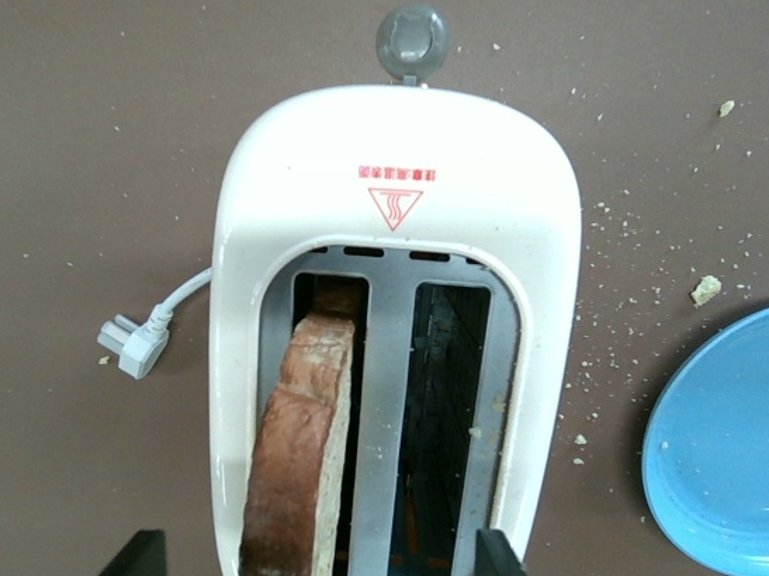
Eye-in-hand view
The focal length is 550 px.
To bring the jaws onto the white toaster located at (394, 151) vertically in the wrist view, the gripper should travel one hundred nineteen millimetres up.
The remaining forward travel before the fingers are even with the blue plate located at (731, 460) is two hundred millimetres.
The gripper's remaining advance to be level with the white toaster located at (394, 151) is sixteen millimetres.
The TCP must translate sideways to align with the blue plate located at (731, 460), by two hundred sixty-five millimetres to the right.
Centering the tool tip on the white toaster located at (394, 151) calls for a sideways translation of twenty-two millimetres to the right.
